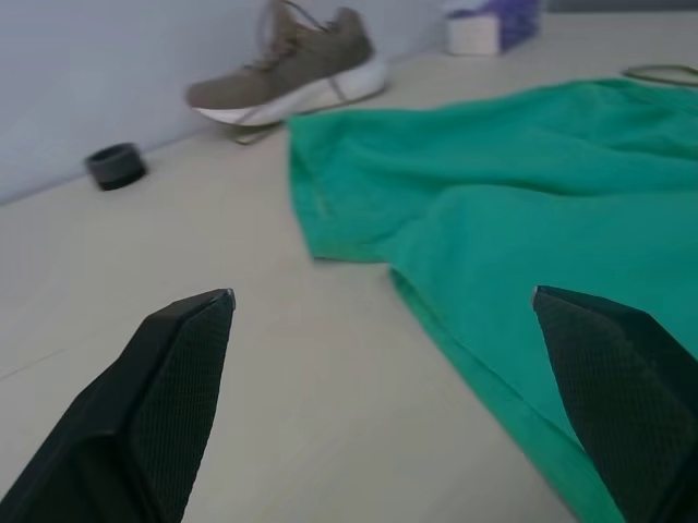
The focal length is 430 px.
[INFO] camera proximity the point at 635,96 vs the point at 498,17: The point at 635,96
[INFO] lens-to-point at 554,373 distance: 9.3 cm
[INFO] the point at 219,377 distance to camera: 9.3 cm
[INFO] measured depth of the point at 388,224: 30.1 cm
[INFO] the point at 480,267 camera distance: 23.3 cm
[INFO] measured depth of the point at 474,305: 22.0 cm
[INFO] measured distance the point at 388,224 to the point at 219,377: 22.2 cm
